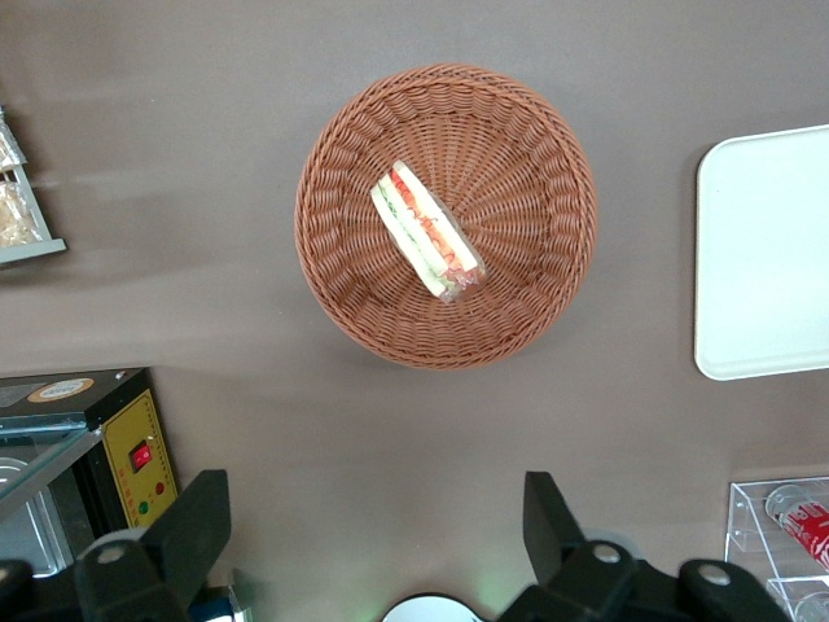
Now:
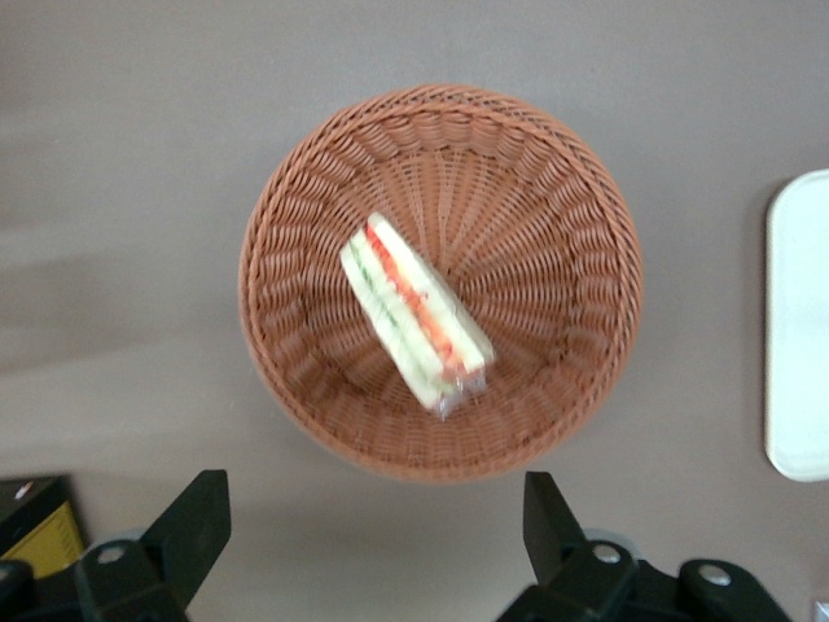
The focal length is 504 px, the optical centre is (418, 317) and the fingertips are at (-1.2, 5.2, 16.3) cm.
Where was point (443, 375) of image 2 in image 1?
[447, 274]
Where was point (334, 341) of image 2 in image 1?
[363, 262]
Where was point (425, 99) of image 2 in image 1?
[439, 74]
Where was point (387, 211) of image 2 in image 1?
[407, 160]
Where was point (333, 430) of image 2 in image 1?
[362, 327]
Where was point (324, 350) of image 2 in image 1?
[355, 268]
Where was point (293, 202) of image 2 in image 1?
[337, 151]
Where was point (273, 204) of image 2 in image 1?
[324, 151]
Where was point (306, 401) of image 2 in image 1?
[342, 304]
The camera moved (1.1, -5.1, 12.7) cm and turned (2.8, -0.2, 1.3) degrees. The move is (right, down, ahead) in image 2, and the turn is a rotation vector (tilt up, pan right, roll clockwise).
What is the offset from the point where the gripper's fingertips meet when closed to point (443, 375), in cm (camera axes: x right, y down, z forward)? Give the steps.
In image 1: (447, 274)
Lens distortion: small
Without the rotation = (447, 274) rotated by (-2.8, 0.2, -1.3) degrees = (448, 298)
Disparity in y = 298 - 375 = -77 px
Pixels from centre = 298 - 317 = -19 px
Depth = (focal length × move down - pixels from centre × move ahead) / disparity = (504 × (-5.1) - (-19) × 12.7) / (-77) = (-2570.4 - (-241.3)) / (-77) = -2329.1 / (-77) = 30.2 cm
Right of the camera = (x - centre x) × depth / focal length = (443 - 418) × 30.2 / 504 = 1.5 cm
Down from the camera = (y - centre y) × depth / focal length = (375 - 317) × 30.2 / 504 = 3.5 cm
From the fingertips = (right, down, depth) - fingertips = (1.5, 3.5, 30.2) - (-1.2, 5.2, 16.3) = (2.7, -1.7, 13.9) cm
Is that point where the fingertips would close? no
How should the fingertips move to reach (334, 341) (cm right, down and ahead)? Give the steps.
In image 1: (363, 262)
Lens distortion: small
Without the rotation = (363, 262) rotated by (-2.8, 0.2, -1.3) degrees = (364, 288)
Disparity in y = 288 - 341 = -53 px
Pixels from centre = 288 - 317 = -29 px
Depth = (focal length × move down - pixels from centre × move ahead) / disparity = (504 × (-5.1) - (-29) × 12.7) / (-53) = (-2570.4 - (-368.3)) / (-53) = -2202.1 / (-53) = 41.5 cm
Right of the camera = (x - centre x) × depth / focal length = (334 - 418) × 41.5 / 504 = -6.9 cm
Down from the camera = (y - centre y) × depth / focal length = (341 - 317) × 41.5 / 504 = 2.0 cm
From the fingertips = (right, down, depth) - fingertips = (-6.9, 2.0, 41.5) - (-1.2, 5.2, 16.3) = (-5.7, -3.2, 25.2) cm
Is that point where the fingertips would close? no
